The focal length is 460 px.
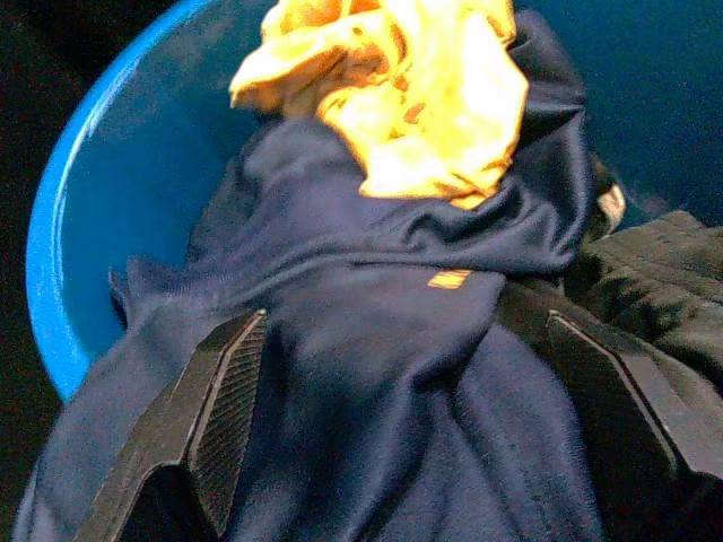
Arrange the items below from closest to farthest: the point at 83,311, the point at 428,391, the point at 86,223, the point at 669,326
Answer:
the point at 428,391 < the point at 669,326 < the point at 83,311 < the point at 86,223

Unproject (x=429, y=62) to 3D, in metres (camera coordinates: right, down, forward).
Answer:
(0.028, -0.081, 0.184)

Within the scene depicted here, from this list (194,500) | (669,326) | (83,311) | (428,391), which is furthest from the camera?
(83,311)

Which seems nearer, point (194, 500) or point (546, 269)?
point (194, 500)

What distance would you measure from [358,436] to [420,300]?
4.4cm

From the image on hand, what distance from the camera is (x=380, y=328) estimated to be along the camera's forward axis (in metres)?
0.100

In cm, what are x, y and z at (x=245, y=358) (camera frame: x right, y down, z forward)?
(-2.3, 1.9, 9.2)

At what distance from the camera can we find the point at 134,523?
60mm

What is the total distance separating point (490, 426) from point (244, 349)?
50mm

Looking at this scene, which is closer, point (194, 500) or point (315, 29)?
point (194, 500)

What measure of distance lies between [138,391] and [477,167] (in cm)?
14.4

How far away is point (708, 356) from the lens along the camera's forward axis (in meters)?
0.100

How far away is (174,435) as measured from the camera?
0.225ft

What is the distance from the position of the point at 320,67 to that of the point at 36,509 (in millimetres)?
201

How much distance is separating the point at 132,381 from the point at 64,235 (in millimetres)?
94

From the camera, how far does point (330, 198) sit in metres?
0.190

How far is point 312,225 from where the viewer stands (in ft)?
0.579

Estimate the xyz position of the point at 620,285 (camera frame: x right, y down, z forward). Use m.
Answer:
(0.086, 0.007, 0.150)

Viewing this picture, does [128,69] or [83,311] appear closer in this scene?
[83,311]

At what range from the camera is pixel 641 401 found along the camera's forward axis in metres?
0.075

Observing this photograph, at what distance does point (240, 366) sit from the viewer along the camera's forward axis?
88mm

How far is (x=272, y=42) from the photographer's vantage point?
0.230 meters

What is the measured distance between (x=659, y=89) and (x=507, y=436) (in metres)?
0.179
